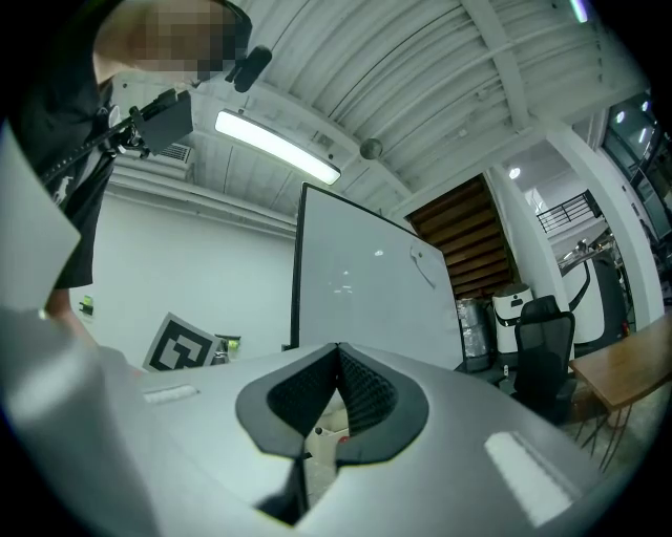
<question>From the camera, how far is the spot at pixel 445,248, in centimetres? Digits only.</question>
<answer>237</answer>
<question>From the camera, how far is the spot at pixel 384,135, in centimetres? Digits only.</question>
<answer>130</answer>
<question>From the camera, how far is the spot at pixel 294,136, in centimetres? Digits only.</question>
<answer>128</answer>
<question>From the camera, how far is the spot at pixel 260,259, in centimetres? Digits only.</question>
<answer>210</answer>
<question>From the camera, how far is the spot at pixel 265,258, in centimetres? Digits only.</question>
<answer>214</answer>
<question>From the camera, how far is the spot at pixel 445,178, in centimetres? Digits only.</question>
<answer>147</answer>
